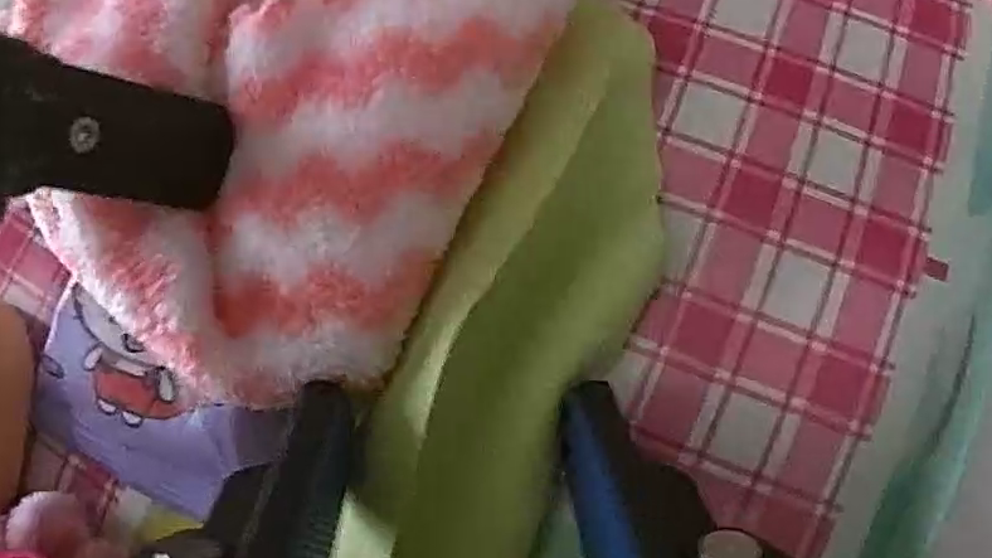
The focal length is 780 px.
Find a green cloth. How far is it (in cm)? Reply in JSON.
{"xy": [550, 270], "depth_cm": 11.9}
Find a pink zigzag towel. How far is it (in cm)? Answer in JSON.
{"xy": [369, 43], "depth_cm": 11.0}
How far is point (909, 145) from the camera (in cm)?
12.9
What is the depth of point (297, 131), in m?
0.111
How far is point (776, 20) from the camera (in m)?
0.144
